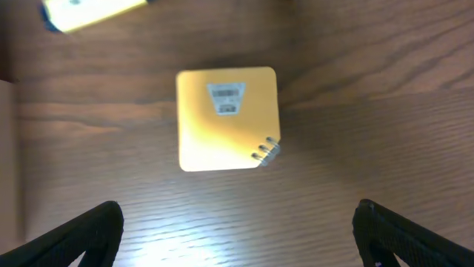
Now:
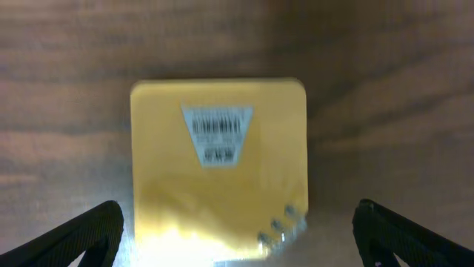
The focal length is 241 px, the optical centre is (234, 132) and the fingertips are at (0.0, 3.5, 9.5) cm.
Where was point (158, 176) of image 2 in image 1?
[194, 120]
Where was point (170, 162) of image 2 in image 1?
[201, 113]
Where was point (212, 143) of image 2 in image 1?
[223, 102]
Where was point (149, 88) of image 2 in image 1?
[188, 73]
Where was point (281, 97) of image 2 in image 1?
[261, 76]
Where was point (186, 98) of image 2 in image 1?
[208, 78]
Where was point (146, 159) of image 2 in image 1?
[186, 112]
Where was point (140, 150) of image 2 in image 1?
[183, 107]
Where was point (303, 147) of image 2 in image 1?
[275, 104]
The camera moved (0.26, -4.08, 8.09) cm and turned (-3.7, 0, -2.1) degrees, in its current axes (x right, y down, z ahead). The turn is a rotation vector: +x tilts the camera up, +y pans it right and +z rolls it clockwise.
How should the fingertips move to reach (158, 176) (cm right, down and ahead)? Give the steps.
Same point in image 1: (194, 120)
Lens distortion: small
Without the rotation = (194, 120) rotated by (3.7, 0, 2.1) degrees = (195, 103)
Parallax in y = 103 - 176 = -73 px
Pixels from centre = 103 - 132 = -29 px
Depth = (focal length * move down - pixels from centre * move ahead) / parallax = (241 * (-4.08) - (-29) * 8.09) / (-73) = (-983.28 - (-234.61)) / (-73) = -748.67 / (-73) = 10.3 cm
Right of the camera = (x - centre x) * depth / focal length = (158 - 234) * 10.3 / 241 = -3.2 cm
Down from the camera = (y - centre y) * depth / focal length = (176 - 132) * 10.3 / 241 = 1.9 cm
Offset = (right, down, depth) - fingertips = (-3.2, 1.9, 10.3) - (0.0, 3.5, 9.5) = (-3.2, -1.6, 0.8) cm
Between the fingers? maybe
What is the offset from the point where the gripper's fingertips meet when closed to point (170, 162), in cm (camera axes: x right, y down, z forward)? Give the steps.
Same point in image 1: (201, 113)
Lens distortion: small
Without the rotation = (201, 113) rotated by (3.7, 0, 2.1) degrees = (202, 96)
Parallax in y = 96 - 162 = -66 px
Pixels from centre = 96 - 132 = -36 px
Depth = (focal length * move down - pixels from centre * move ahead) / parallax = (241 * (-4.08) - (-36) * 8.09) / (-66) = (-983.28 - (-291.24)) / (-66) = -692.04 / (-66) = 10.5 cm
Right of the camera = (x - centre x) * depth / focal length = (170 - 234) * 10.5 / 241 = -2.8 cm
Down from the camera = (y - centre y) * depth / focal length = (162 - 132) * 10.5 / 241 = 1.3 cm
Offset = (right, down, depth) - fingertips = (-2.8, 1.3, 10.5) - (0.0, 3.5, 9.5) = (-2.8, -2.2, 1.0) cm
Between the fingers? no
